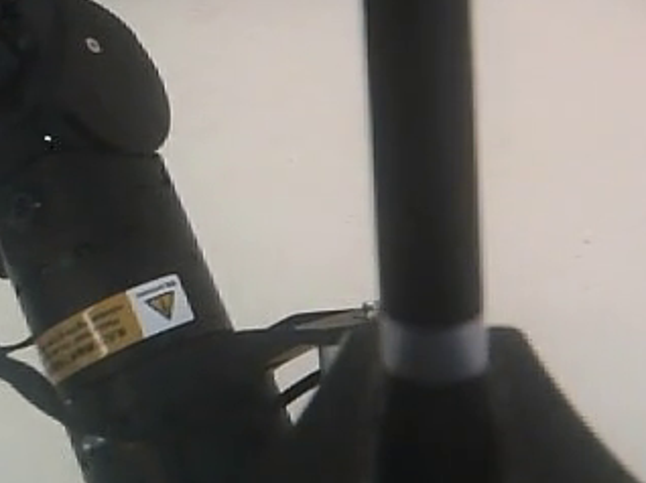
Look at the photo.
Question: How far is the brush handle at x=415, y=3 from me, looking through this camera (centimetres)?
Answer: Approximately 8.5 cm

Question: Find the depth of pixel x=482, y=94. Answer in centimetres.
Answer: Approximately 76.9 cm

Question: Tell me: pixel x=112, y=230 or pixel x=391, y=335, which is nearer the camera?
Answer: Pixel x=391, y=335

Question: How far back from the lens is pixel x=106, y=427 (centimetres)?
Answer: Approximately 29.7 cm

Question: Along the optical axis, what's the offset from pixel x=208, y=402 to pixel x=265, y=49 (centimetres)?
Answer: Approximately 55.9 cm

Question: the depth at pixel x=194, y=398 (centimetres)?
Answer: Approximately 29.5 cm

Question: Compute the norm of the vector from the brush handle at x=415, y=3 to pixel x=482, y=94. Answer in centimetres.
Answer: Approximately 70.0 cm

